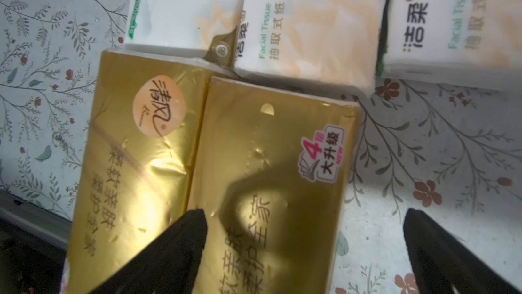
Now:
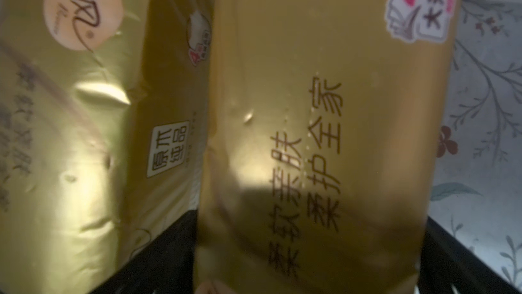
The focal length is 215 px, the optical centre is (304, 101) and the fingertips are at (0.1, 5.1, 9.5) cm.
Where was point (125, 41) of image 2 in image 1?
[186, 129]
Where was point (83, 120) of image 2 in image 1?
[154, 187]
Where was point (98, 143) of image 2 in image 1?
[163, 204]
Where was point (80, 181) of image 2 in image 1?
[148, 232]
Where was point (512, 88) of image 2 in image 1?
[483, 149]
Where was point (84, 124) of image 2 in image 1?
[155, 190]
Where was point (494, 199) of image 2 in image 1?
[476, 244]
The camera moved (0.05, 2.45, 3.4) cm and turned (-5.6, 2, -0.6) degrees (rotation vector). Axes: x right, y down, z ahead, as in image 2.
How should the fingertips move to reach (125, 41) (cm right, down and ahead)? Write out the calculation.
Same point in image 1: (186, 129)
Lens distortion: small, but non-square pixels can throw off triangulation
Depth ~ 8.5 cm
Right of the camera ~ -7.1 cm
Down from the camera ~ -2.2 cm
Offset = (right, down, depth) - fingertips = (-7.1, -2.2, 8.5) - (0.1, 5.1, 9.5) = (-7.2, -7.3, -1.0) cm
Between the fingers? no
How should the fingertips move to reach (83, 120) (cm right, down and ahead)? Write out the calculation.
Same point in image 1: (154, 187)
Lens distortion: small
With the camera's turn undone = (154, 187) rotated by (5.6, -2, 0.6) degrees = (147, 164)
Disparity in x = 147 - 83 = 64 px
Pixels from centre = 147 - 304 = -157 px
Depth = (focal length * move right - pixels from centre * move ahead) / disparity = (215 * 0.05 - (-157) * 3.4) / 64 = (10.75 - (-533.8)) / 64 = 544.55 / 64 = 8.5 cm
Right of the camera = (x - centre x) * depth / focal length = (83 - 304) * 8.5 / 215 = -8.7 cm
Down from the camera = (y - centre y) * depth / focal length = (120 - 101) * 8.5 / 215 = 0.8 cm
Offset = (right, down, depth) - fingertips = (-8.7, 0.8, 8.5) - (0.1, 5.1, 9.5) = (-8.8, -4.3, -1.0) cm
Between the fingers? no
